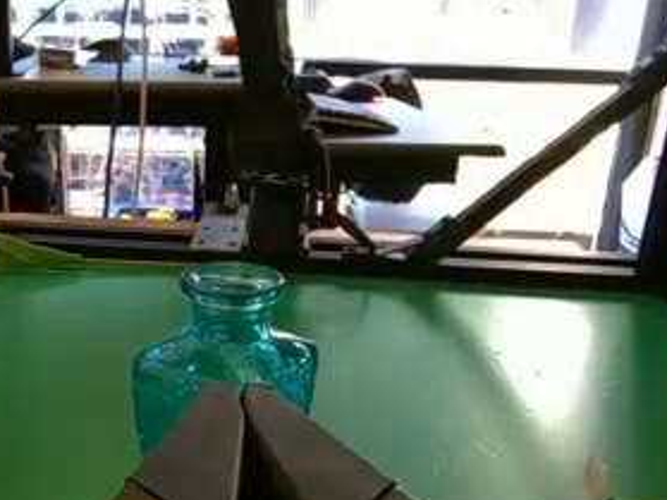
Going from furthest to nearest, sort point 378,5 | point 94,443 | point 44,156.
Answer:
1. point 378,5
2. point 44,156
3. point 94,443

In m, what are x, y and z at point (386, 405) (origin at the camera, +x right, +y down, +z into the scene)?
(0.032, 0.103, 0.528)

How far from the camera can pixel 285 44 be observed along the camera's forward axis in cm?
67.4

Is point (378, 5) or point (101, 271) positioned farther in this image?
point (378, 5)

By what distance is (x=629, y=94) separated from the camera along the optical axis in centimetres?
76.1

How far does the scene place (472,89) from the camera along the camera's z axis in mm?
3694

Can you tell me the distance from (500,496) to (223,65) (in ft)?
3.215

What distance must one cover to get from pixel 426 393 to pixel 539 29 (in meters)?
3.386

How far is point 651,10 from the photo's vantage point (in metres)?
3.694

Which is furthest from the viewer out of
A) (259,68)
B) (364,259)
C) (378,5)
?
(378,5)

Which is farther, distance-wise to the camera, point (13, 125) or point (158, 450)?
point (13, 125)

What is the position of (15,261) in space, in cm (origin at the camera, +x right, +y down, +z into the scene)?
(-30.6, 1.1, 70.8)

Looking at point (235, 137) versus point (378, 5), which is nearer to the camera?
point (235, 137)

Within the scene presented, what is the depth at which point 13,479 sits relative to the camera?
15.20 inches

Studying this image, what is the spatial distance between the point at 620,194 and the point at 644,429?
3293 millimetres

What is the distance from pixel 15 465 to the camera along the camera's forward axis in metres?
0.398

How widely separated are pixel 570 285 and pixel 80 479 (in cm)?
54.8

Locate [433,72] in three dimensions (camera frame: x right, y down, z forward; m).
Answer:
(0.421, -0.785, 3.652)

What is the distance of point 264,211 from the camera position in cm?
76.8

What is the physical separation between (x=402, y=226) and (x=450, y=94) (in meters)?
2.700

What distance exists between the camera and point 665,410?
1.870ft

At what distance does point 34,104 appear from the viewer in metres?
1.059

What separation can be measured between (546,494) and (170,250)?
0.435 m
